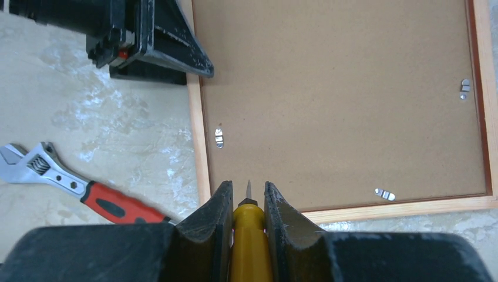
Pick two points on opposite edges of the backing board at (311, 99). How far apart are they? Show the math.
Real span ~ 29.4 cm
Opposite edges: (204, 110), (459, 86)
Span in the image = sqrt((459 - 204)**2 + (110 - 86)**2) = 256 px
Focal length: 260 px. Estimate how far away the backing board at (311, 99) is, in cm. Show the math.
Depth = focal length * real span / span in the image = 260 * 29.4 / 256 = 29.9 cm
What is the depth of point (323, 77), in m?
0.292
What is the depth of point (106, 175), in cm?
31.5
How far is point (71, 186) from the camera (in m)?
0.310
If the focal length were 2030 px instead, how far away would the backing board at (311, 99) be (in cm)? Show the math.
Depth = focal length * real span / span in the image = 2030 * 29.4 / 256 = 233.1 cm
